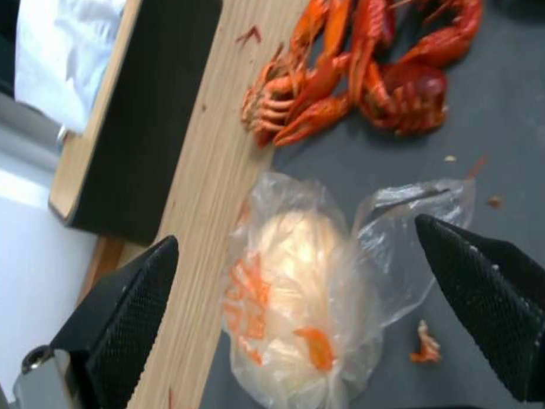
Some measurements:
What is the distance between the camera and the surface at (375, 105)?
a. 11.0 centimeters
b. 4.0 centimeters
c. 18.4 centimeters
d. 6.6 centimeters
c
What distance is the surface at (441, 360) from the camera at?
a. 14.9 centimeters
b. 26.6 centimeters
a
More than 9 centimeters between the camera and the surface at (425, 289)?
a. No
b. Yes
b
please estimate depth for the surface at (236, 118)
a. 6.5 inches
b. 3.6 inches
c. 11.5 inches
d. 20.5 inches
c
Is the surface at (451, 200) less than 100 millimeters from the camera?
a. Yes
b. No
b
